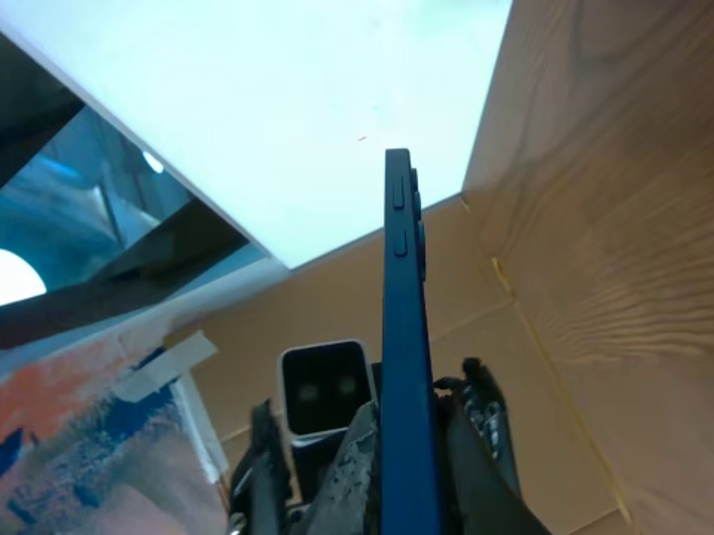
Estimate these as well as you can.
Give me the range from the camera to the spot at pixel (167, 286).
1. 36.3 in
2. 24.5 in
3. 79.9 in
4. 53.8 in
1
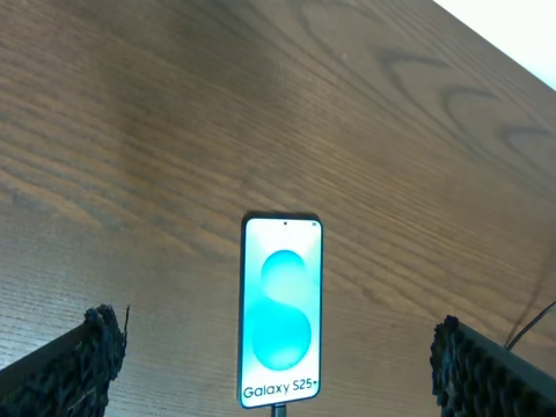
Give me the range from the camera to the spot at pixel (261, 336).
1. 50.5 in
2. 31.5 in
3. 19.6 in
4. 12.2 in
4
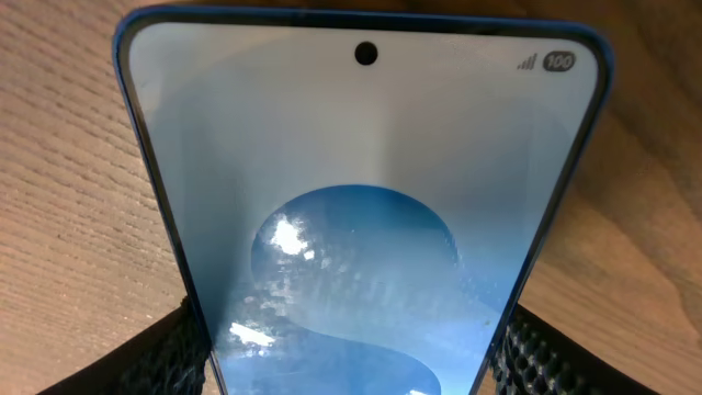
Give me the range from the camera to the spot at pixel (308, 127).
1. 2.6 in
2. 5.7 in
1
